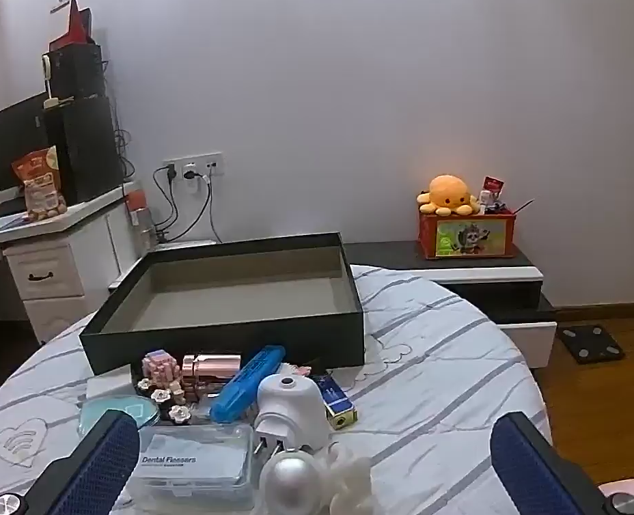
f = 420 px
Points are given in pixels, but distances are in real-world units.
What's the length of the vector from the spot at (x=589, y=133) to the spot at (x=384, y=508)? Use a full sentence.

From the spot at (x=589, y=133) to the spot at (x=384, y=508) it is 5.6 ft.

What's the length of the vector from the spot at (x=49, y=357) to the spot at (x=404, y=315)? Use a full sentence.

From the spot at (x=49, y=357) to the spot at (x=404, y=315) it is 1.4 ft.

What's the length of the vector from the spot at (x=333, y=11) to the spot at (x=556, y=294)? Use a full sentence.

From the spot at (x=333, y=11) to the spot at (x=556, y=294) it is 4.8 ft.

